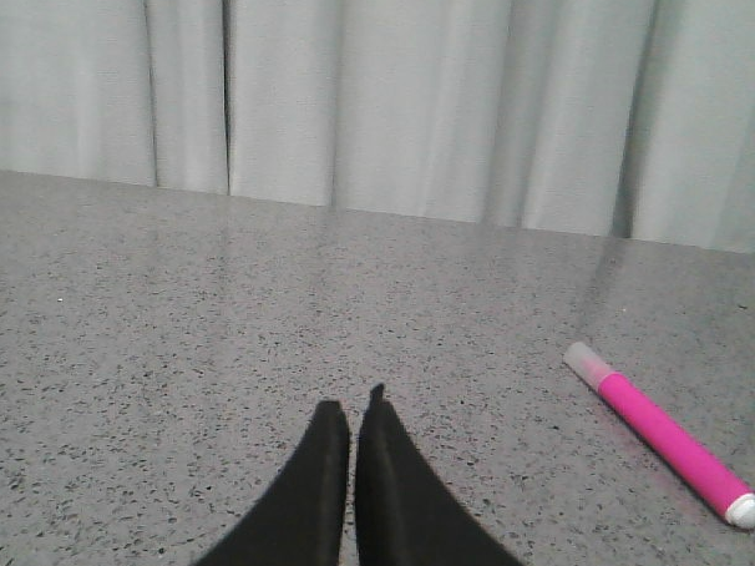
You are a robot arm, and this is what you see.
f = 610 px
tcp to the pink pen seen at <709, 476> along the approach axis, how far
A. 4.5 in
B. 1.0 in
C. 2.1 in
A. 4.5 in
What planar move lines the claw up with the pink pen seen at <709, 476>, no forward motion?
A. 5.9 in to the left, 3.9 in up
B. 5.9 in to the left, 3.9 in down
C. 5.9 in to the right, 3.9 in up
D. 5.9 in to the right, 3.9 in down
D. 5.9 in to the right, 3.9 in down
